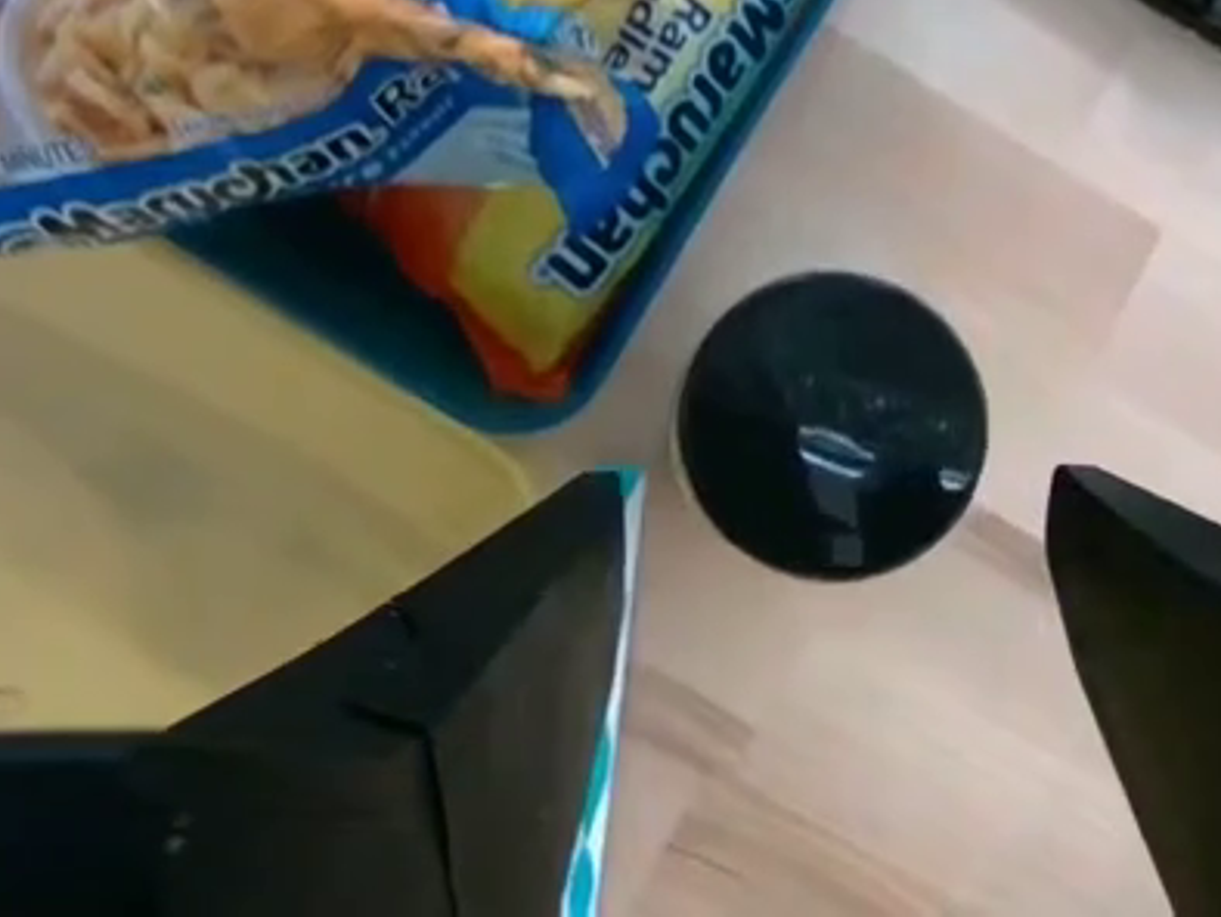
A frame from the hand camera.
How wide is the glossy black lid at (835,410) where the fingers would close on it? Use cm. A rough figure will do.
4 cm
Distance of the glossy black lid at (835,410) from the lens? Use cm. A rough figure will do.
15 cm
